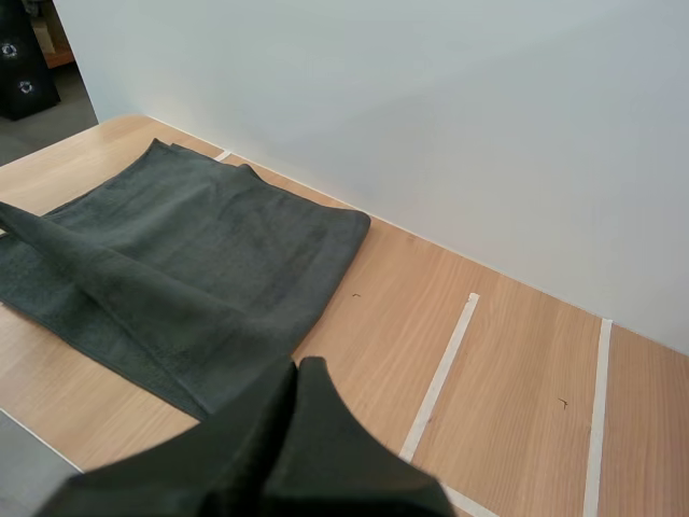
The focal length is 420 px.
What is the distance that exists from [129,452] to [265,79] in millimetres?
465

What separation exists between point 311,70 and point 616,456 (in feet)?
1.777

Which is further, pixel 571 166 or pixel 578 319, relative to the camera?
pixel 578 319

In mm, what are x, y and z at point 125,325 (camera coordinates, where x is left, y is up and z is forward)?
(231, -66, 433)

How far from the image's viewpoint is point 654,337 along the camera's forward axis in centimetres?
51.5

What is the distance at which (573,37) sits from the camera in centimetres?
36.9

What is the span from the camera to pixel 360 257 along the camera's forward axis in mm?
554

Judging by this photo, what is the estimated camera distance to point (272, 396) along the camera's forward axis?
86mm

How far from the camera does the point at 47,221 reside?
51.5 centimetres

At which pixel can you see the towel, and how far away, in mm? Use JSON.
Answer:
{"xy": [162, 270], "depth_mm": 492}

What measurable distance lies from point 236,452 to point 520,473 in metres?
0.403

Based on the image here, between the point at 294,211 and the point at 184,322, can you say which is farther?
the point at 294,211

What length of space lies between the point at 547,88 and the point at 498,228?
0.582 ft

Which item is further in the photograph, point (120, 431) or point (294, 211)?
point (294, 211)

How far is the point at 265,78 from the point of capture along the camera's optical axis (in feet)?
1.833

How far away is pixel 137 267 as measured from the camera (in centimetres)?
48.6

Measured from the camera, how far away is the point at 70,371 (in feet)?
1.294

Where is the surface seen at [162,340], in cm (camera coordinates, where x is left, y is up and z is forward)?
(19.0, -8.0, 42.7)
